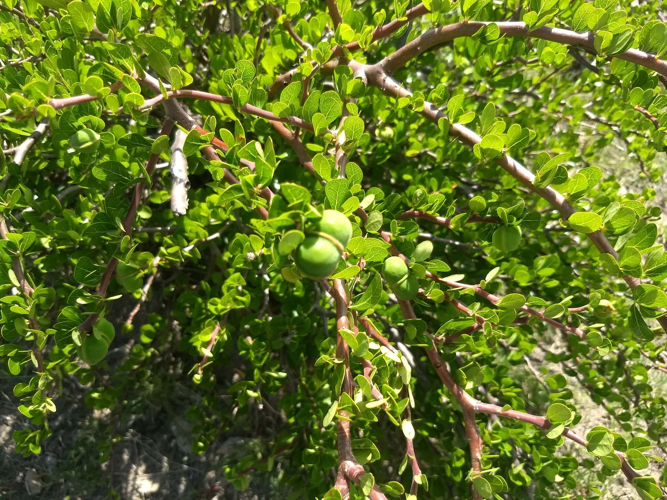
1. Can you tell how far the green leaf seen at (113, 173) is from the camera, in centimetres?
40.6 centimetres
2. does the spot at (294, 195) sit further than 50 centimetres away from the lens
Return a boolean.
false
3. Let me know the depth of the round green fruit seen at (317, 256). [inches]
9.6 inches
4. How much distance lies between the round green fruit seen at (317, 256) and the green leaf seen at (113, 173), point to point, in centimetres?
24.8 centimetres
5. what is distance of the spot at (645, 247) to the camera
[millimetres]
397 millimetres
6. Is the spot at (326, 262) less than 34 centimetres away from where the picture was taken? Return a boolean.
true
